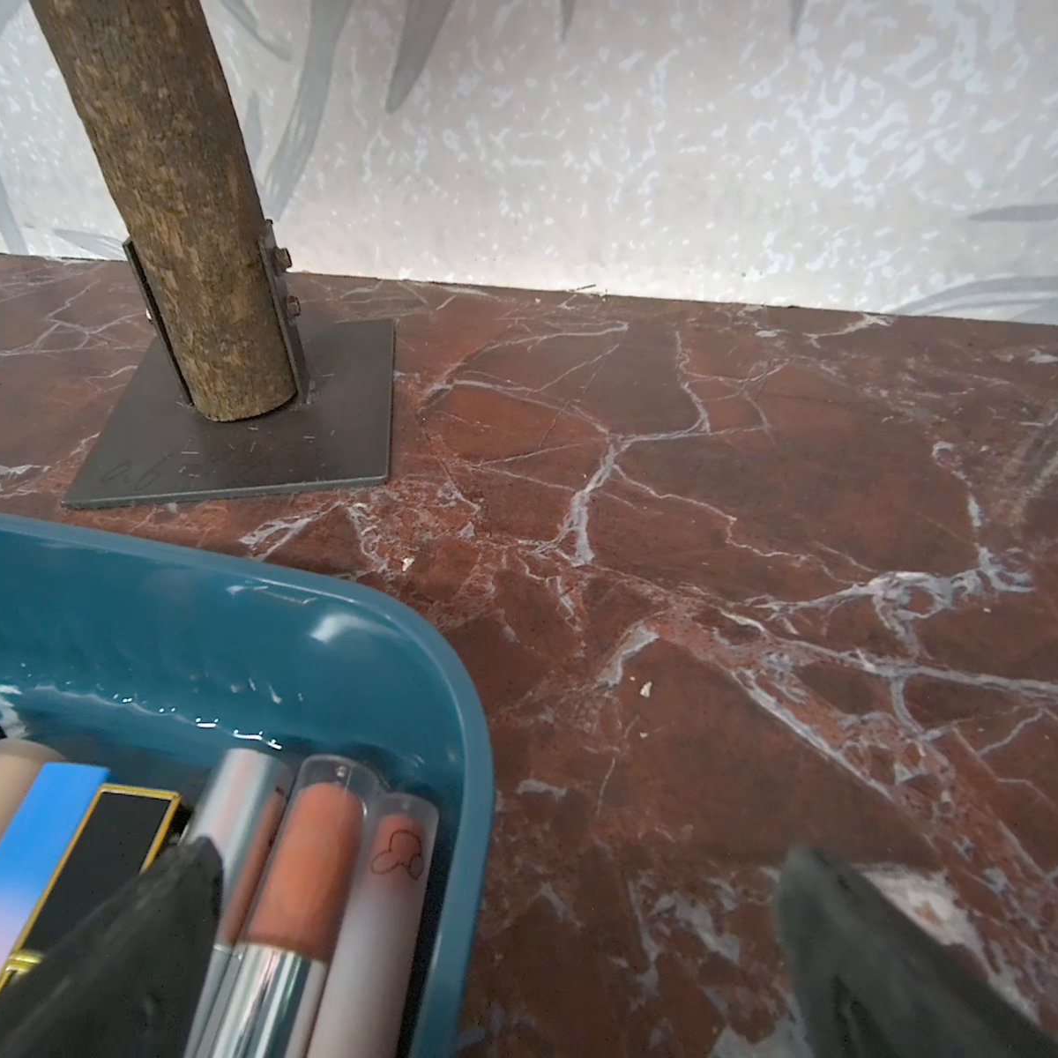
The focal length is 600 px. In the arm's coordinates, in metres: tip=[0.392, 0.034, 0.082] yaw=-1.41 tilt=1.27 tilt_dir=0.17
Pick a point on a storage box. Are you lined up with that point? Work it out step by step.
Storage box: at (34, 596)
Where the gripper would land, going straight down: (504, 987)
Offset right in the image ~ -0.143 m
Offset up in the image ~ 0.082 m
Image right, in the arm's axes = (cos(yaw), sin(yaw)) = (cos(-1.41), sin(-1.41)) = (0.160, -0.987)
Image up, in the arm's axes = (-sin(yaw), cos(yaw)) = (0.987, 0.160)
Move = offset right * image right + offset up * image up = -0.143 * (0.160, -0.987) + 0.082 * (0.987, 0.160) = (0.058, 0.154) m
Goal = tip + move = (0.392, 0.034) + (0.058, 0.154) = (0.450, 0.188) m
Length of the move = sqrt(0.058**2 + 0.154**2) = 0.165 m
Lined up (within 0.02 m)? 0.165 >= 0.02, so no
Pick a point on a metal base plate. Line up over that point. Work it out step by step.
Metal base plate: at (252, 450)
Where the gripper would land, going straight down: (504, 987)
Offset right in the image ~ -0.121 m
Offset up in the image ~ 0.196 m
Image right, in the arm's axes = (cos(yaw), sin(yaw)) = (cos(-1.41), sin(-1.41)) = (0.160, -0.987)
Image up, in the arm's axes = (-sin(yaw), cos(yaw)) = (0.987, 0.160)
Move = offset right * image right + offset up * image up = -0.121 * (0.160, -0.987) + 0.196 * (0.987, 0.160) = (0.174, 0.151) m
Goal = tip + move = (0.392, 0.034) + (0.174, 0.151) = (0.566, 0.185) m
Length of the move = sqrt(0.174**2 + 0.151**2) = 0.230 m
Lined up to begin with (within 0.02 m)? 0.230 >= 0.02, so no
